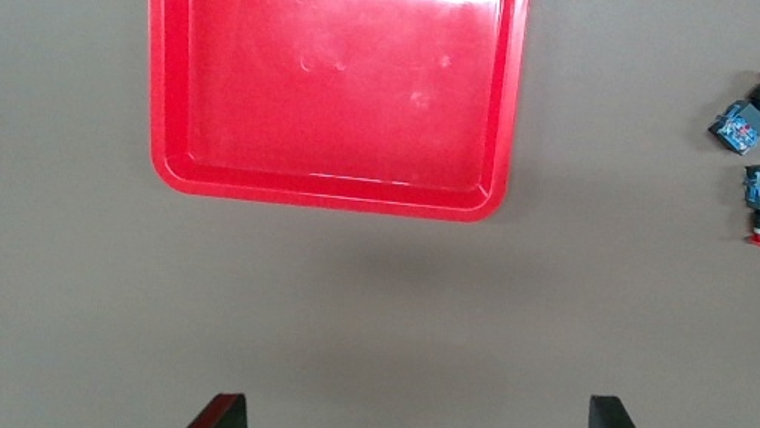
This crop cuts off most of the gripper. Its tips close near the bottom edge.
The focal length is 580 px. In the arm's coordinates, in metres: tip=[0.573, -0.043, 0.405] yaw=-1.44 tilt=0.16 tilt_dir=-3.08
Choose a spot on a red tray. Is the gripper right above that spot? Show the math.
Red tray: at (337, 48)
Spot straight below the gripper: (449, 148)
Gap right in the picture ≈ -0.103 m
Gap up in the picture ≈ 0.097 m
Picture right, in the arm's axes = (cos(yaw), sin(yaw)) = (cos(-1.44), sin(-1.44)) = (0.130, -0.991)
Picture up, in the arm's axes = (-sin(yaw), cos(yaw)) = (0.991, 0.130)
Move = gap right × picture right + gap up × picture up = -0.103 × (0.130, -0.991) + 0.097 × (0.991, 0.130) = (0.083, 0.115) m
Goal = tip + move = (0.573, -0.043) + (0.083, 0.115) = (0.656, 0.072) m
Distance to move = √(0.083² + 0.115²) = 0.142 m
Lined up (within 0.02 m)? 0.142 ≥ 0.02, so no
